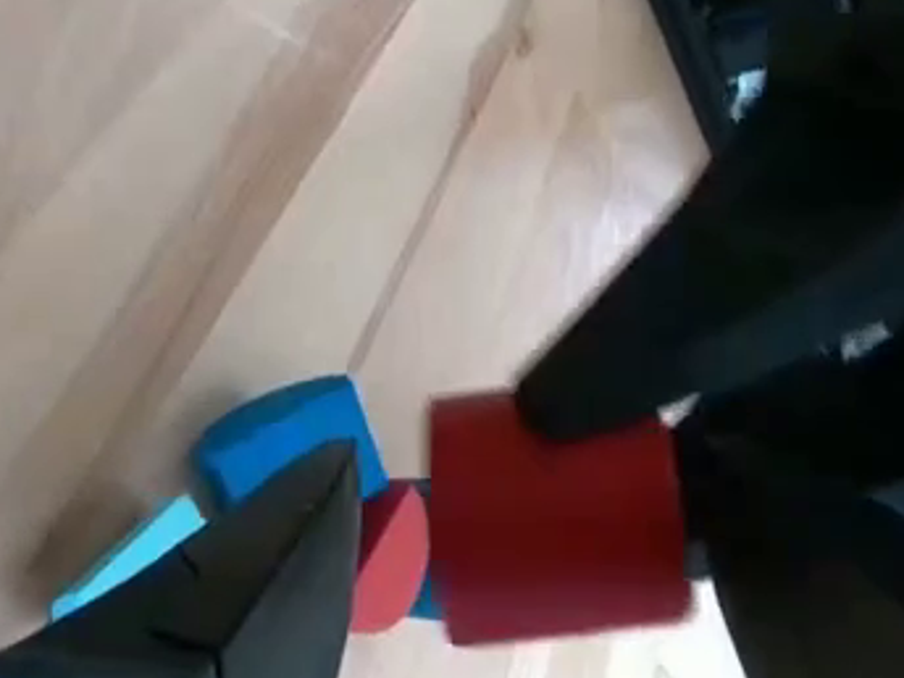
To keep a tool well away from the red block at pixel 555,513, on which side of the blue block at pixel 306,413 should it wait, right or left in the image?
Answer:
left
Does reaching the blue block at pixel 306,413 with the camera take a longer move than reaching the red block at pixel 555,513?
Answer:
yes
Starting at the red block at pixel 555,513 in the picture, which horizontal direction leads toward the blue block at pixel 306,413, left or right?
Answer:
left
